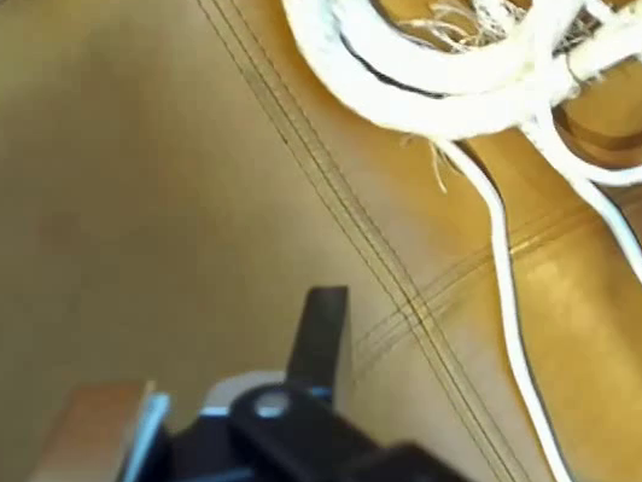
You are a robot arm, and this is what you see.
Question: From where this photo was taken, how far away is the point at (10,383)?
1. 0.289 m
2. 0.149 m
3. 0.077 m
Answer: 1

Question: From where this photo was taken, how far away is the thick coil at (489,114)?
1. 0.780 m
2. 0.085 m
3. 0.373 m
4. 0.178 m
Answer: 3

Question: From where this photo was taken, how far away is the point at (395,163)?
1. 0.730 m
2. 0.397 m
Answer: 2

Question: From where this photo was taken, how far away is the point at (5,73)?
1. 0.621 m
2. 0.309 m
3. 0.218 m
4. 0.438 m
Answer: 2

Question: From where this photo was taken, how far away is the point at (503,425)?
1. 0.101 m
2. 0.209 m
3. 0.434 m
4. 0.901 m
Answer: 3

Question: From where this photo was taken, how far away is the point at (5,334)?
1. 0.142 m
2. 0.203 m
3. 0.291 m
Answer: 3

